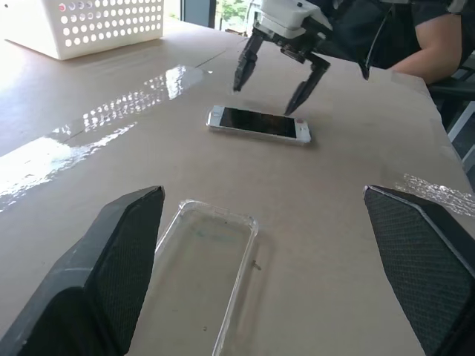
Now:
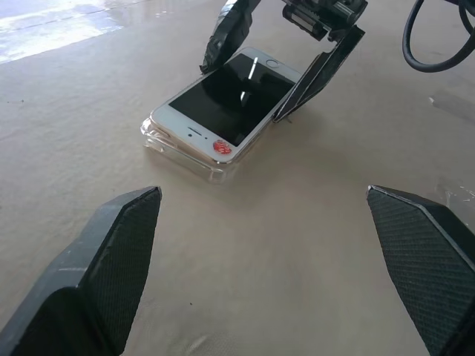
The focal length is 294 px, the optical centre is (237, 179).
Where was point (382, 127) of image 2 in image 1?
[358, 246]
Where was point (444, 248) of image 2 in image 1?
on the gripper
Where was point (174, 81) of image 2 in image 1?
hidden
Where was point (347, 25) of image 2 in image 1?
moved
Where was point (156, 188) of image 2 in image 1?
on the gripper
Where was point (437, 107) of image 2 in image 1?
hidden
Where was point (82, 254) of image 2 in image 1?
on the gripper
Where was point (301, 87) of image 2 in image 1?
moved
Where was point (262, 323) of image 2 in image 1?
out of view
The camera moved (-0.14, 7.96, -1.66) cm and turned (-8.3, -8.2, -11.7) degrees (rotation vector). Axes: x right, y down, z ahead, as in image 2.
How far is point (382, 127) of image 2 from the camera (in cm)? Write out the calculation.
In image 1: (358, 246)
Lens distortion: small
Without the rotation = (358, 246) rotated by (8.3, 8.2, 11.7) degrees = (393, 234)
Disparity in y = 234 - 127 = 107 px
Pixels from centre = 234 - 179 = 55 px
Depth = (focal length * move down - pixels from centre * move ahead) / disparity = (294 * 7.96 - 55 * (-1.66)) / 107 = (2340.24 - (-91.3)) / 107 = 2431.54 / 107 = 22.7 cm
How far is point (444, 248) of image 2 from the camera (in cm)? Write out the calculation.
In image 1: it moves with the camera, so can't triangulate
Depth ~ 6.4 cm
